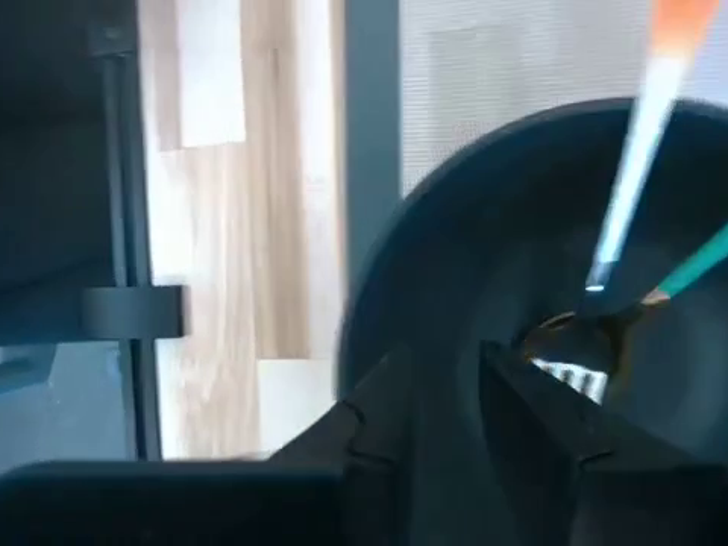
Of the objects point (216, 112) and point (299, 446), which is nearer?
point (299, 446)

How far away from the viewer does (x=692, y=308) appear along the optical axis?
15.9cm

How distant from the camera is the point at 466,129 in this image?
199 mm

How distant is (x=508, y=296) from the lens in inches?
6.85

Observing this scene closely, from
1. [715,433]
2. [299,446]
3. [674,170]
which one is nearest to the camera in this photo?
[299,446]

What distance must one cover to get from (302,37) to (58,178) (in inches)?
5.77

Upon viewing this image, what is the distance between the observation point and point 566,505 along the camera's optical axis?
0.198 feet

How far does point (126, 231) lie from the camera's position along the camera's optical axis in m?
0.250

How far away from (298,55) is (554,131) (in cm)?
13.6

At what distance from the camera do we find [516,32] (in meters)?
0.192

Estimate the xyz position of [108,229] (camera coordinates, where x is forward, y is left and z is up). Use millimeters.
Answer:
(253, 126, 21)

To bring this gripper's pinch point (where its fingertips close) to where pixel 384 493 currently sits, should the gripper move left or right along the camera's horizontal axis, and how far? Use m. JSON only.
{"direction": "left", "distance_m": 0.018}

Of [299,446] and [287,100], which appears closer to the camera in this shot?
[299,446]

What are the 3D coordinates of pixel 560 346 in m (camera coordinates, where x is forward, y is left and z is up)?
(0.166, -0.069, -0.026)

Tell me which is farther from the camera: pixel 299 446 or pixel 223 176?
pixel 223 176

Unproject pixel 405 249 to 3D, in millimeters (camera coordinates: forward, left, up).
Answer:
(144, -13, 7)

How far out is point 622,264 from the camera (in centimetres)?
16.0

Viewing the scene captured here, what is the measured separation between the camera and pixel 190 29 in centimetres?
23.7

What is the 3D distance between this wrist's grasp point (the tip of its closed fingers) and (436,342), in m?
0.062

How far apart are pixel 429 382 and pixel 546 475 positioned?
0.341 feet

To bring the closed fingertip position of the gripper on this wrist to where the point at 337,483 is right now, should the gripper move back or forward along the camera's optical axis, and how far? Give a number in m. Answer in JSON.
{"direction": "back", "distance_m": 0.073}

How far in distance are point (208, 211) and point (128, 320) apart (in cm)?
6.6

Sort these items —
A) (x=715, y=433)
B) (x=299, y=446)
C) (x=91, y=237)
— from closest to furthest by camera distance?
(x=299, y=446) → (x=715, y=433) → (x=91, y=237)

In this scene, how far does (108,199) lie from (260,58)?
0.103 metres

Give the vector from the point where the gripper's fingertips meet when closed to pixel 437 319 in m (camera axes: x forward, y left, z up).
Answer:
(0.059, -0.006, 0.003)

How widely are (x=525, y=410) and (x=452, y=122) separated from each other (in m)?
0.153

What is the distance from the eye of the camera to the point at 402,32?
0.677ft
